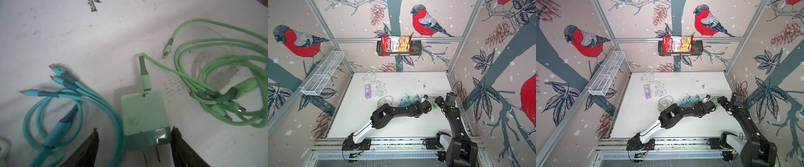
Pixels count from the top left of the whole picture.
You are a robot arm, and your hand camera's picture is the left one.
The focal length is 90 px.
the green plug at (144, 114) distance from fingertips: 0.027 m
